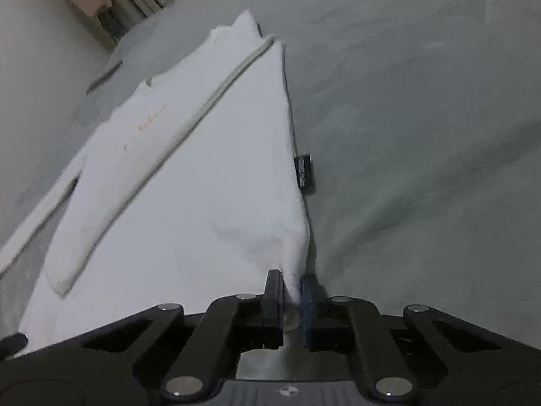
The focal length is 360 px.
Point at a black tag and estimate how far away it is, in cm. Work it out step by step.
Location: (304, 171)
Edges: (302, 154), (307, 193)
Apparent span = sqrt((307 - 302)^2 + (193 - 154)^2) = 39 px
Real span: about 2.5 cm
Distance = focal length * real span / apparent span = 360 * 2.5 / 39 = 23.1 cm
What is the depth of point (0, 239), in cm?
60.4
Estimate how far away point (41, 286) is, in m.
0.336
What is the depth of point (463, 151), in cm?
16.7
